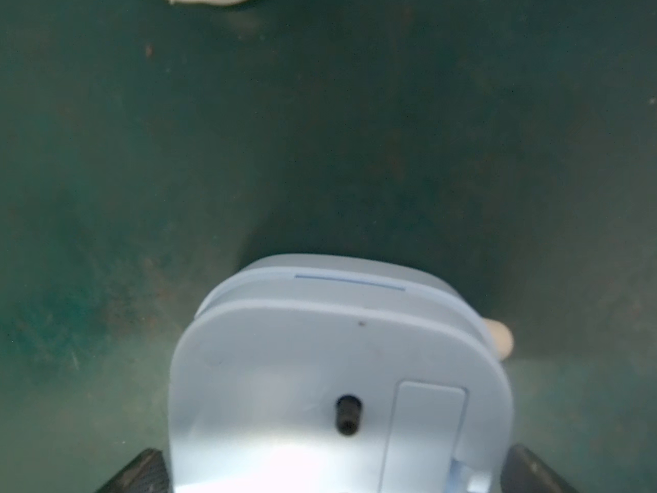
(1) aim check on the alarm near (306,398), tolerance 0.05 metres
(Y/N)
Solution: Y.
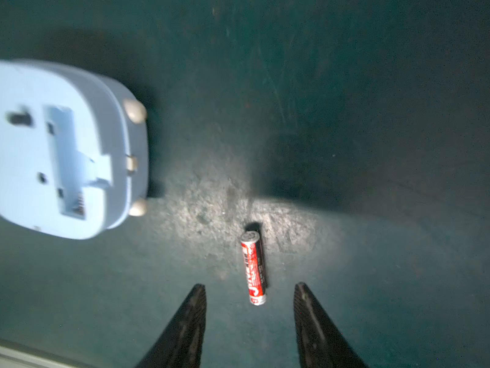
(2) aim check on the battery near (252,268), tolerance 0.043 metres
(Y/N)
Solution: Y.
